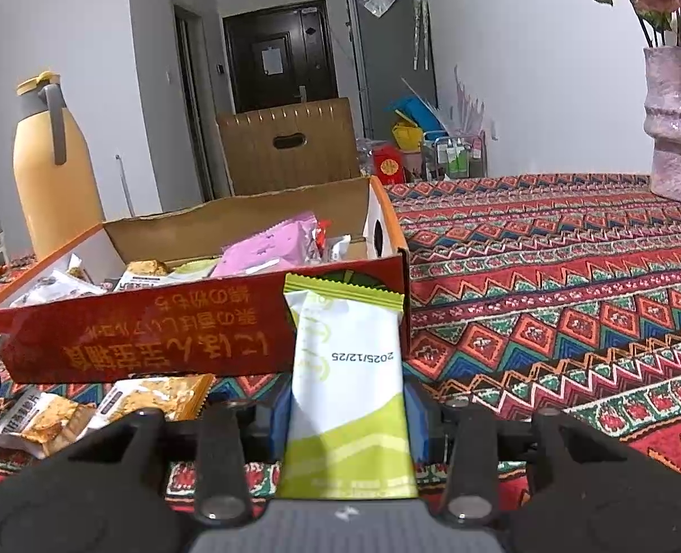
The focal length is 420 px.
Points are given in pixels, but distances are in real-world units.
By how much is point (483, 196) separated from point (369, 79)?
99.97 inches

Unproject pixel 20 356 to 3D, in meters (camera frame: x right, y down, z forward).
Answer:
(-0.247, 0.060, 0.250)

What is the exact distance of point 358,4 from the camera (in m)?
2.53

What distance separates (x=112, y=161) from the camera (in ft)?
8.29

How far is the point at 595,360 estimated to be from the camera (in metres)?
0.21

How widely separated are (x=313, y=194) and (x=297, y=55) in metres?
4.52

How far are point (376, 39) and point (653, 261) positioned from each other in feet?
9.35

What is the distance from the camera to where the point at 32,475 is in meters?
0.05

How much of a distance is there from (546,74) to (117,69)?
254.3 centimetres

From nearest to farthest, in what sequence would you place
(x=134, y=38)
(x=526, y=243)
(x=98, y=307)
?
(x=98, y=307)
(x=526, y=243)
(x=134, y=38)

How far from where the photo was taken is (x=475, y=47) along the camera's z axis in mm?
1751

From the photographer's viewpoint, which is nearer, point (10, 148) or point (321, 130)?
point (321, 130)

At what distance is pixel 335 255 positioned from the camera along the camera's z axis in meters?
0.35

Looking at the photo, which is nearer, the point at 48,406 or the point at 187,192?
the point at 48,406

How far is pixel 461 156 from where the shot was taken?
1811 mm

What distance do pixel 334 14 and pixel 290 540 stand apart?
491.3 cm

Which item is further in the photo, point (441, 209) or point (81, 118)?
point (81, 118)

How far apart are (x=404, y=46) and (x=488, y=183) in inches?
99.43

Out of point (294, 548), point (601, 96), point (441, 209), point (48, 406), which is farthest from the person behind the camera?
point (601, 96)

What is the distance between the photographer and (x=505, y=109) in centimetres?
154.6

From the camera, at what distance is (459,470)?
0.07 metres

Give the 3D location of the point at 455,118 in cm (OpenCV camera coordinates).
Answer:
(68.9, -96.0, 235.6)

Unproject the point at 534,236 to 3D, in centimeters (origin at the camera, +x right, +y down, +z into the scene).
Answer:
(20.2, -4.3, 40.5)
